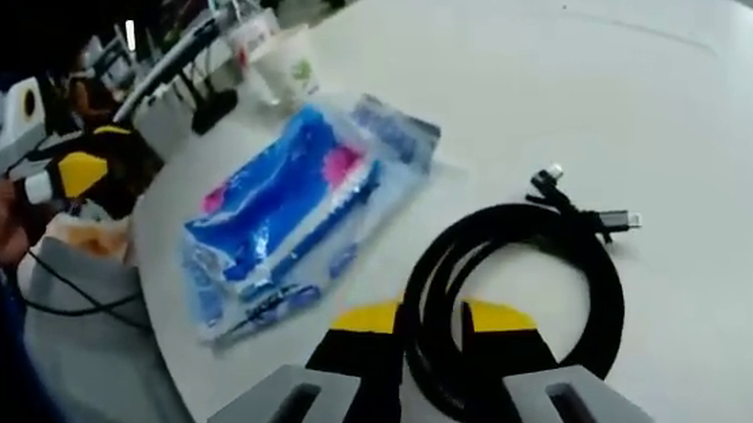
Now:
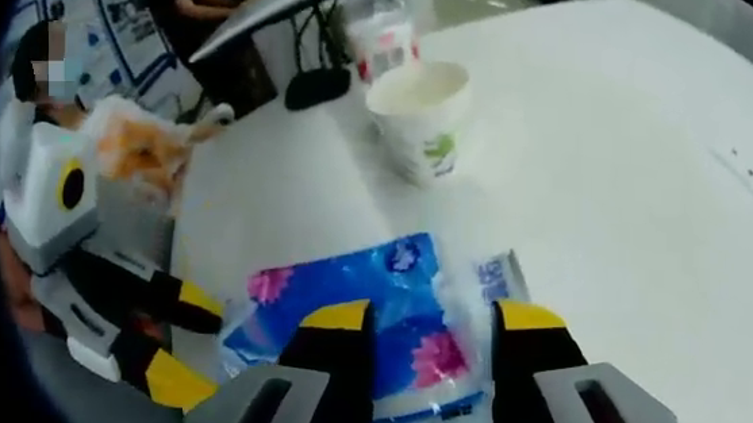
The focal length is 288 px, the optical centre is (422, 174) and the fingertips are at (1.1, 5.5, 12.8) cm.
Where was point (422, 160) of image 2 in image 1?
[294, 83]
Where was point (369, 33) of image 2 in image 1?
[241, 30]
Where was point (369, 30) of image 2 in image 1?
[240, 31]
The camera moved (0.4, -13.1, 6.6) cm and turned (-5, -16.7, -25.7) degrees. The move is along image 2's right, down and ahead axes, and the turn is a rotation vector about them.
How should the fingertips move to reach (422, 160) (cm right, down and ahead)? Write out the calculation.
Match in image 1: (294, 83)
Lens distortion: too large to triangulate
Depth by eye ≈ 19.8 cm
Right of the camera = (x − centre x) × depth / focal length = (422 − 422) × 19.8 / 288 = 0.0 cm
Down from the camera = (y − centre y) × depth / focal length = (160 − 174) × 19.8 / 288 = -1.0 cm
Offset = (right, down, depth) − fingertips = (0.0, -1.0, 19.8) − (1.1, 5.5, 12.8) = (-1.1, -6.5, 7.0) cm
Between the fingers? no
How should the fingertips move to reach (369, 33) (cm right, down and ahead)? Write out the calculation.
Match in image 1: (241, 30)
Lens distortion: too large to triangulate
Depth by eye ≈ 19.5 cm
Right of the camera ≈ -4.0 cm
Down from the camera ≈ -10.7 cm
Offset = (right, down, depth) − fingertips = (-4.0, -10.7, 19.5) − (1.1, 5.5, 12.8) = (-5.1, -16.2, 6.7) cm
Between the fingers? no
